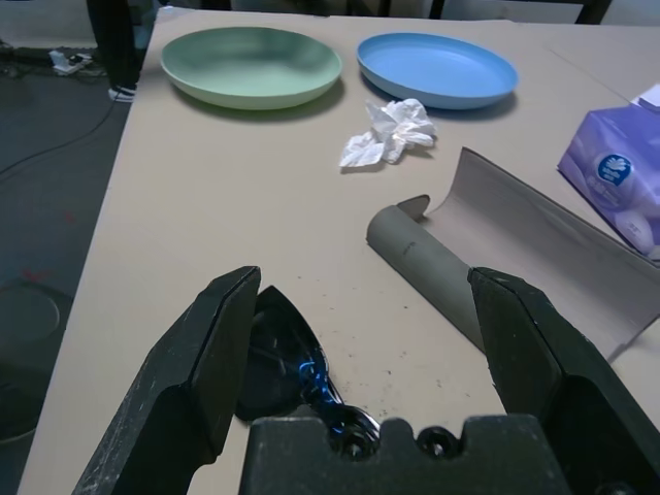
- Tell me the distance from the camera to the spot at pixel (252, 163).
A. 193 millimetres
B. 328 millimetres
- B.
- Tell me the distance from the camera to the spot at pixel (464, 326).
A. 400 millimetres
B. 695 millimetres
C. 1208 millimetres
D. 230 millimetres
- D.
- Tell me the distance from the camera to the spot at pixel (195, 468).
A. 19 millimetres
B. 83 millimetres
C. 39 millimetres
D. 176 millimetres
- B.
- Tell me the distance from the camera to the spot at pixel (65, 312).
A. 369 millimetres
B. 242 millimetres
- A.
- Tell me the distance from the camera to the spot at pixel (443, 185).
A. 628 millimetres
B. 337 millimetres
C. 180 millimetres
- B.
